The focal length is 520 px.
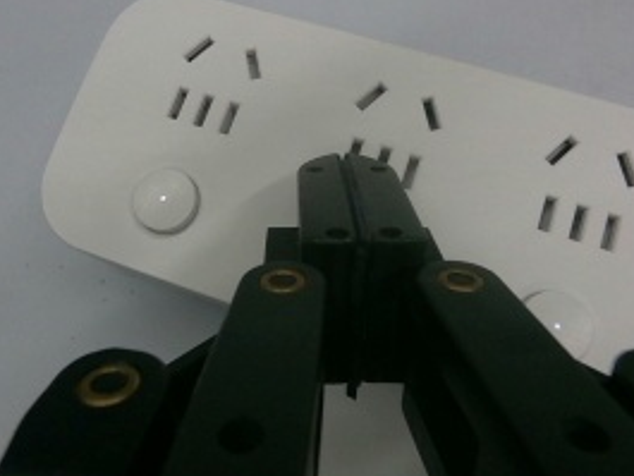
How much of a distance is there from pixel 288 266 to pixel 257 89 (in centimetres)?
5.6

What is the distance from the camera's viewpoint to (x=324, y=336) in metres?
0.07

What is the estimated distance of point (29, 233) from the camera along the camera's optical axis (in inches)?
5.83

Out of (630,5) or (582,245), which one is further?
(630,5)

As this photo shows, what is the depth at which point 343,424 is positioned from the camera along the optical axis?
13.0cm

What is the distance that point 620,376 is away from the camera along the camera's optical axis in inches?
2.51

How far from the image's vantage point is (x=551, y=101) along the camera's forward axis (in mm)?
115

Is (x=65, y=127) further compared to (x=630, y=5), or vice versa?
(x=630, y=5)

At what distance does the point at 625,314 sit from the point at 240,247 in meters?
0.08

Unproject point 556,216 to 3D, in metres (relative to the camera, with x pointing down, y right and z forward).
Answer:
(-0.005, 0.050, 0.110)

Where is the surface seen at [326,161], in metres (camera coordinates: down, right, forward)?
(-0.017, 0.002, 0.112)

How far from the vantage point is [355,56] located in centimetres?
12.1

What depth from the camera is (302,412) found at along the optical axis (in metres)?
0.05

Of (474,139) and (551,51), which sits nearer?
(474,139)

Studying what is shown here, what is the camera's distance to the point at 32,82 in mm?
159

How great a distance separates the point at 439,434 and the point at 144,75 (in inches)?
3.98

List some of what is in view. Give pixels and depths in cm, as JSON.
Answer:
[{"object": "power strip", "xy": [470, 166], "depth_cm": 11.3}]

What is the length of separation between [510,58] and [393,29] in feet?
0.12
